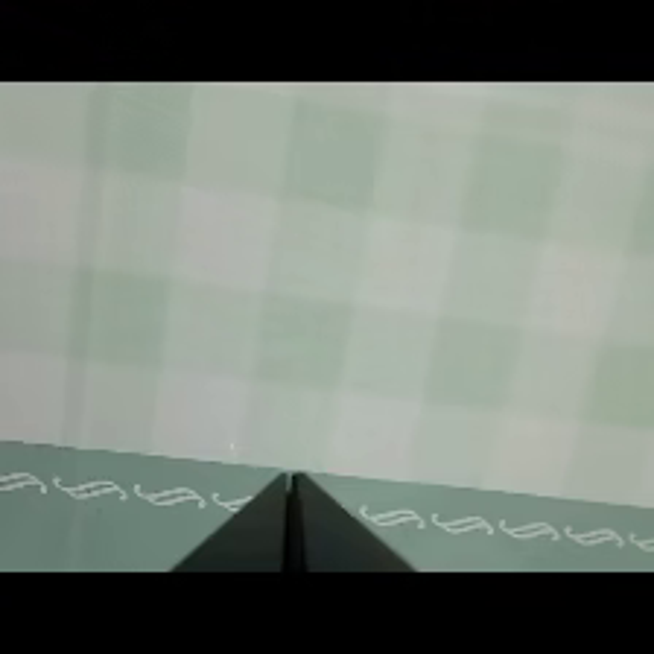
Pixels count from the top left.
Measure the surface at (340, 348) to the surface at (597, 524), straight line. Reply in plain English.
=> It's about 16.7 cm.
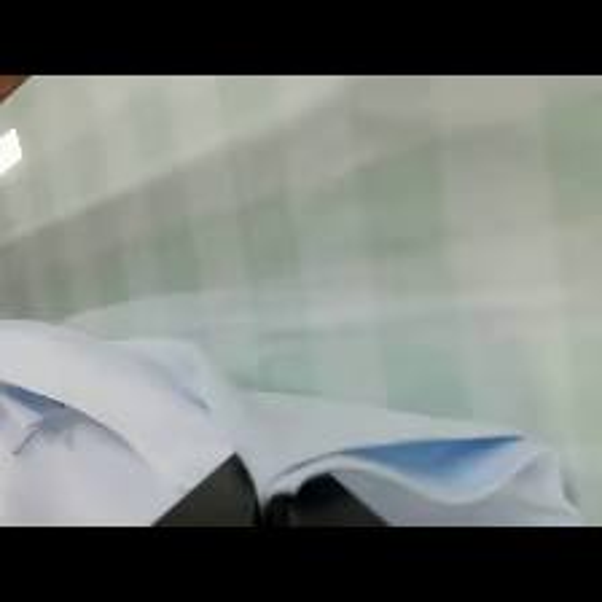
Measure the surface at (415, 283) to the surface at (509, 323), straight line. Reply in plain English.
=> It's about 4.2 cm.
